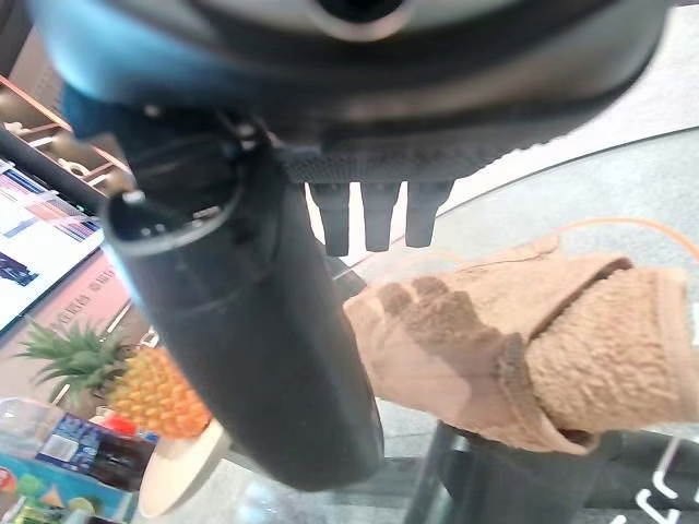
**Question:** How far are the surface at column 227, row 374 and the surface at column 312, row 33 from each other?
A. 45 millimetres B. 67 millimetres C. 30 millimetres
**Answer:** B. 67 millimetres

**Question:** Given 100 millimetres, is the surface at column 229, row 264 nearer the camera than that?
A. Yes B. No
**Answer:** A. Yes

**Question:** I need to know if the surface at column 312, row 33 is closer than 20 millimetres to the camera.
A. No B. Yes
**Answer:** A. No

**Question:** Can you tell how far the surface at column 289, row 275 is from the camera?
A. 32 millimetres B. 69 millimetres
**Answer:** B. 69 millimetres

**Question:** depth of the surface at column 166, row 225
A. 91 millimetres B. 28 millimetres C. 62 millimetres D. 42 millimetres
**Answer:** C. 62 millimetres

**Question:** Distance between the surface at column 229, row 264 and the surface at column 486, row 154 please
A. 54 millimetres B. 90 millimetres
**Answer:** A. 54 millimetres

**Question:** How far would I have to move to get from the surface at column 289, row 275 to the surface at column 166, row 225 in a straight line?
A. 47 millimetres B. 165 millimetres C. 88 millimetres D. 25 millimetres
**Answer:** D. 25 millimetres

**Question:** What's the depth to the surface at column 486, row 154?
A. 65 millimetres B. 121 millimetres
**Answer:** A. 65 millimetres

